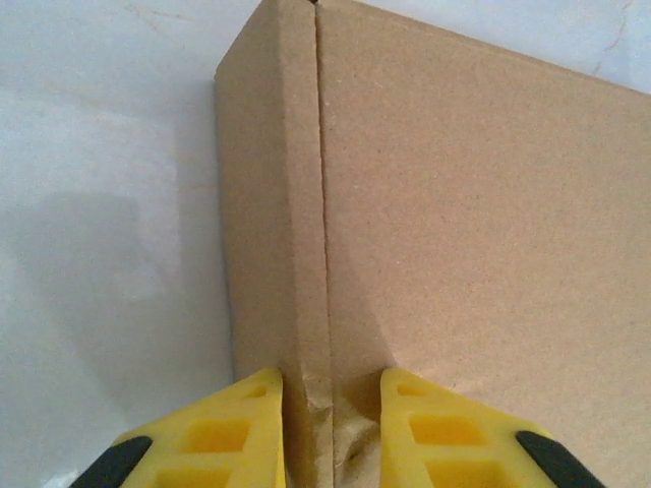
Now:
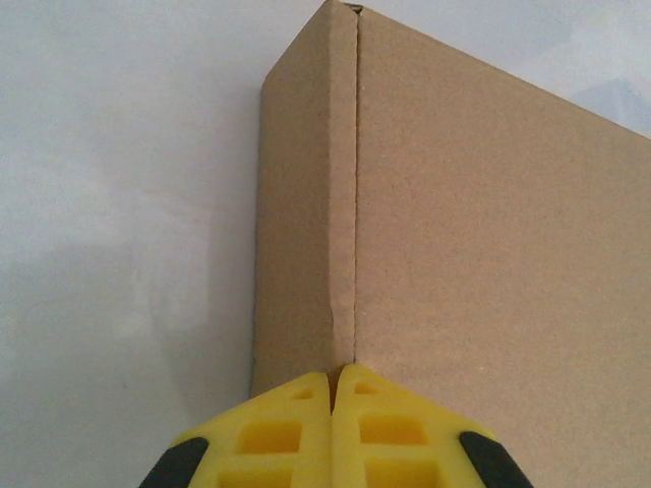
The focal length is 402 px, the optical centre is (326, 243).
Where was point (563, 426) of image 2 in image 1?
[513, 198]
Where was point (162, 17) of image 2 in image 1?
out of view
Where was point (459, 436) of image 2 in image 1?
on the gripper
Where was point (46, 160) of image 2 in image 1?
out of view
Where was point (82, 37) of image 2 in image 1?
out of view
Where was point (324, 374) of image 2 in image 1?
on the gripper
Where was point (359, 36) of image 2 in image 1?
moved
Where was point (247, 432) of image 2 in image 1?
on the gripper
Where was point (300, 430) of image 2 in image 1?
on the gripper
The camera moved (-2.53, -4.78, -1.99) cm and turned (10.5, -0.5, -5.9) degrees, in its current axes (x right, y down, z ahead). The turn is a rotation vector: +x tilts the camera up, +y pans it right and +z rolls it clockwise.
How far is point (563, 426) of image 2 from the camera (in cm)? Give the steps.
In image 1: (513, 198)
Lens distortion: small
With the camera's turn undone = (513, 198) rotated by (-10.5, 0.5, 5.9) degrees = (517, 291)
Parallax in y = 291 − 426 = -135 px
Pixels from centre = 291 − 243 = 48 px
Depth = (focal length × move down − pixels from centre × move ahead) ÷ parallax = (402 × (-4.78) − 48 × (-1.99)) ÷ (-135) = (-1921.56 − (-95.52)) ÷ (-135) = -1826.04 ÷ (-135) = 13.5 cm
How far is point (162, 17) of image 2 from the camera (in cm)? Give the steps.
In image 1: out of view, so can't triangulate
Depth by eye ≈ 12.6 cm
